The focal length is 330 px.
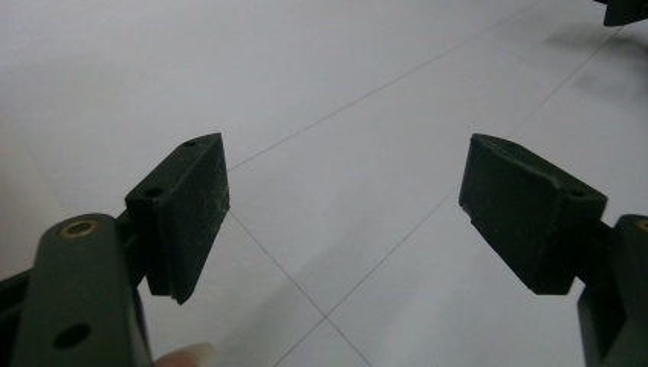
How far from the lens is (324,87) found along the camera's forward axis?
0.245m

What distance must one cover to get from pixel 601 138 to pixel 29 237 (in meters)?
0.354

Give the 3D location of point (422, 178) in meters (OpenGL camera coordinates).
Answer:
(0.058, 0.003, -0.196)

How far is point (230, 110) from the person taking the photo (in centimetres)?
21.5

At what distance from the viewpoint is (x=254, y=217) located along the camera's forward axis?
165mm

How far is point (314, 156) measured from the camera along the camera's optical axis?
7.76 inches

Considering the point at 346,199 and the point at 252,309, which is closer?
the point at 252,309

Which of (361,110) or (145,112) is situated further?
(361,110)

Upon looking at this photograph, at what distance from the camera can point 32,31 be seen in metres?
0.251

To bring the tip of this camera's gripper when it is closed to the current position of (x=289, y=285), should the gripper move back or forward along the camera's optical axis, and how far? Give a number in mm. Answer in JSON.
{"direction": "forward", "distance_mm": 36}

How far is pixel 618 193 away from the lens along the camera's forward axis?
8.12 inches

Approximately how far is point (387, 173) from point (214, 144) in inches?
4.66

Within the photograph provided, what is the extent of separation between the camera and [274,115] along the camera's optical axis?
21.7 centimetres

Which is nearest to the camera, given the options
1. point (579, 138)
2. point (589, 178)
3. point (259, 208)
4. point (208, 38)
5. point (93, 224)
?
point (93, 224)

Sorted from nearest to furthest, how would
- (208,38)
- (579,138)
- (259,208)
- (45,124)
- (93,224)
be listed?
1. (93,224)
2. (259,208)
3. (45,124)
4. (579,138)
5. (208,38)

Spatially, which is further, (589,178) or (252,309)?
(589,178)

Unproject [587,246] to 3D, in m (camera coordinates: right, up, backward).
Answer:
(0.060, -0.014, -0.075)

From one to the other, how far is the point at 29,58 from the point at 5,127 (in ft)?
0.249

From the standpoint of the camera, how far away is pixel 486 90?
0.881 feet

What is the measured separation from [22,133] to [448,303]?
0.790 feet

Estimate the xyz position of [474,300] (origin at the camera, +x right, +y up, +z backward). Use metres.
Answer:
(0.068, -0.053, -0.149)

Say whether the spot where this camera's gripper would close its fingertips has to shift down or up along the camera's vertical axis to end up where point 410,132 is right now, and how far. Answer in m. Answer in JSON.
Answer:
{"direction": "up", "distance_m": 0.030}

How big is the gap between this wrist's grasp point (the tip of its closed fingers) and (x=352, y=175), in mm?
84

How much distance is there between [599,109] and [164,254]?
0.336m

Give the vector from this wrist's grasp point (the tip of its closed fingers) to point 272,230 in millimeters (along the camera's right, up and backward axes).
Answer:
(-29, -27, -54)

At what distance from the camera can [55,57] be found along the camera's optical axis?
9.19 inches

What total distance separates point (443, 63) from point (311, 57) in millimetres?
117
